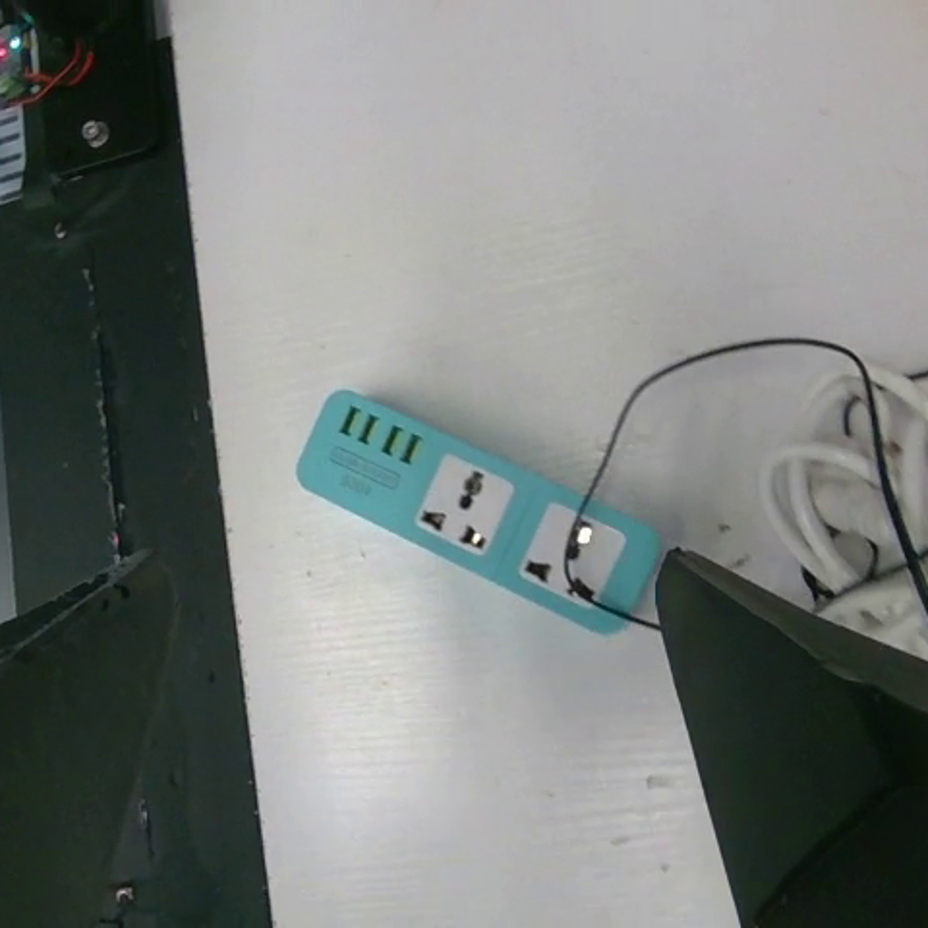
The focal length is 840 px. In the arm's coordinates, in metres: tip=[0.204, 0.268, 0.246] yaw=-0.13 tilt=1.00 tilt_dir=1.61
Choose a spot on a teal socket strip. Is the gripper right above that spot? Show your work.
Teal socket strip: pixel (474, 511)
Where the gripper would land: (544, 562)
Offset right in the image ≈ -0.029 m
Offset up in the image ≈ 0.021 m
Image right, in the arm's axes = (cos(yaw), sin(yaw)) = (cos(-0.13), sin(-0.13)) = (0.992, -0.130)
Image up, in the arm's axes = (-sin(yaw), cos(yaw)) = (0.130, 0.992)
Move = offset right * image right + offset up * image up = -0.029 * (0.992, -0.130) + 0.021 * (0.130, 0.992) = (-0.026, 0.025) m
New position = tip + move = (0.204, 0.268) + (-0.026, 0.025) = (0.178, 0.293) m
Length of the move = sqrt((-0.026)^2 + 0.025^2) = 0.036 m
Lined up (within 0.02 m)? 0.036 >= 0.02, so no
